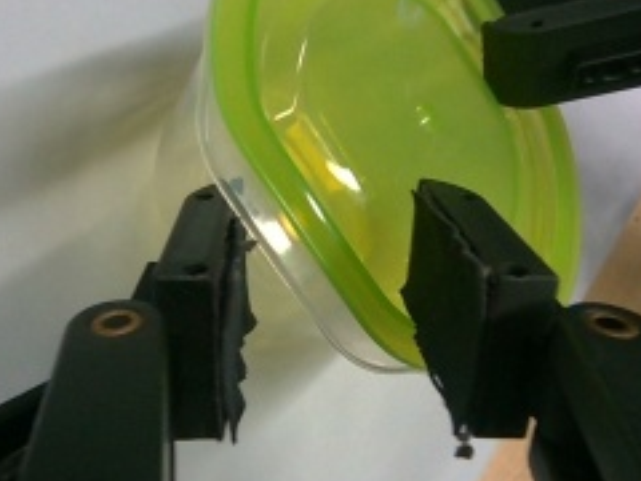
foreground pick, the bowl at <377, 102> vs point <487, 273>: point <487, 273>
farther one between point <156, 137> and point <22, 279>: point <156, 137>
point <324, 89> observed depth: 0.140 m
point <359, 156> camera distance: 0.149 m
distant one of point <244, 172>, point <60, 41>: point <60, 41>
